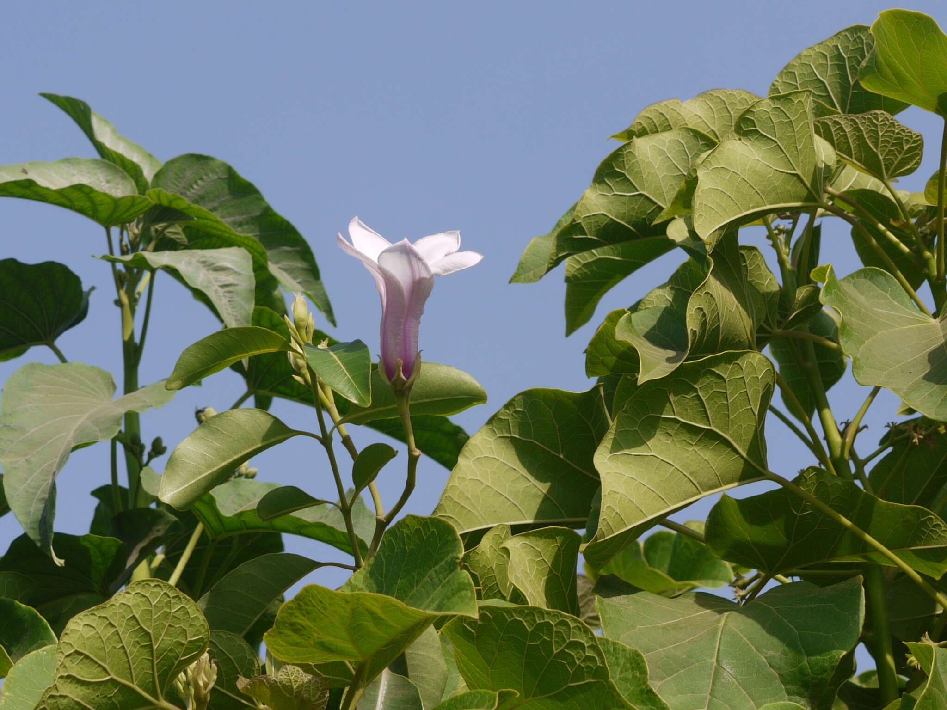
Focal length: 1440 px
Operator: Under 300 mm from the camera, the green leaf near (681,445)? Yes or no?
Robot: no
Operator: Which is farther from the spot the photo was taken from, the cluster of flower buds near (300,338) or point (414,547)?
Robot: Probably the cluster of flower buds near (300,338).
Operator: Depth to the green stem near (335,469), please. A rough figure will do.
Robot: Approximately 533 mm.
Operator: How far from the dark green leaf near (529,463) is the green leaf near (681,445)? A rough figure will do.
Robot: Somewhere around 72 mm.
Operator: Kindly provide the distance between the cluster of flower buds near (300,338) and the green stem near (335,469). A rough figure will do.
Robot: Roughly 51 mm.
Operator: If I'm looking through this camera, how far away is the dark green leaf near (529,463)? A rough figure will do.
Robot: Approximately 581 mm.
